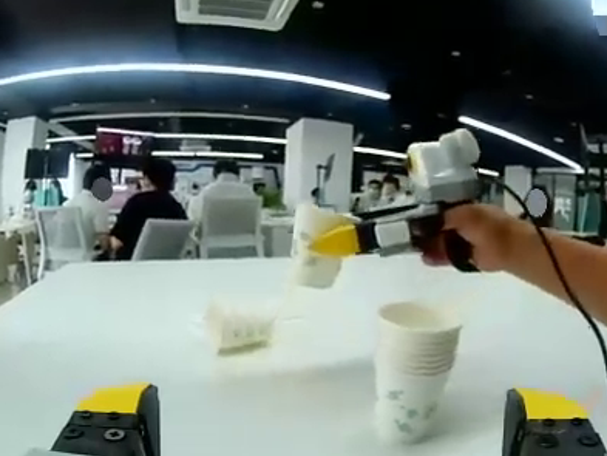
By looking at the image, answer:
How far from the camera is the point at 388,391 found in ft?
0.778

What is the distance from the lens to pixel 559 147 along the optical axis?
175.27 inches

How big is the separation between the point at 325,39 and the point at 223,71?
1.442 metres

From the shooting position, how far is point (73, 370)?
32.0 cm

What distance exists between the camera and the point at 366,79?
390.0cm

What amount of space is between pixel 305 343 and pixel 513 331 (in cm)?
37.2

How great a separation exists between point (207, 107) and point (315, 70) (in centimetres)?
256.8

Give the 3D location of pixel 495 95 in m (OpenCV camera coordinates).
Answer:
(2.506, -1.831, 3.575)

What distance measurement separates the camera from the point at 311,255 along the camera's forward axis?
0.338m

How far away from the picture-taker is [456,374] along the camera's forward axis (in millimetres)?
354

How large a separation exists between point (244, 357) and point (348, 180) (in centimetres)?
576.4

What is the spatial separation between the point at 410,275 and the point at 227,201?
1.834 metres

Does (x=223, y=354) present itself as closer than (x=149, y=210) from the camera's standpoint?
Yes

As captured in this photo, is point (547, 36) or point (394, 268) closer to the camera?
point (394, 268)

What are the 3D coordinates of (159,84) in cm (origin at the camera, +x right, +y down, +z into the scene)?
(-226.3, -221.5, 437.6)

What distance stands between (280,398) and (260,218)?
2343 mm

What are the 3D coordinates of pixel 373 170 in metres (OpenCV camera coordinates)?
(1.226, -1.028, 5.694)

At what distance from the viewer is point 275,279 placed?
34.69 inches

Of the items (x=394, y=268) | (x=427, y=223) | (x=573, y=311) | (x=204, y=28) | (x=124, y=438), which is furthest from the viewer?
(x=204, y=28)

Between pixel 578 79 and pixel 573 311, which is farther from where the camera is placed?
pixel 578 79

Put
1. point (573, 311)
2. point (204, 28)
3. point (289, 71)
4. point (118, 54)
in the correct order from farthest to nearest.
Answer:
point (289, 71), point (118, 54), point (204, 28), point (573, 311)

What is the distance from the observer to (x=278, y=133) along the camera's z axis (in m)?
6.204

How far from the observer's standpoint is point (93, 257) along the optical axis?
202.2 centimetres
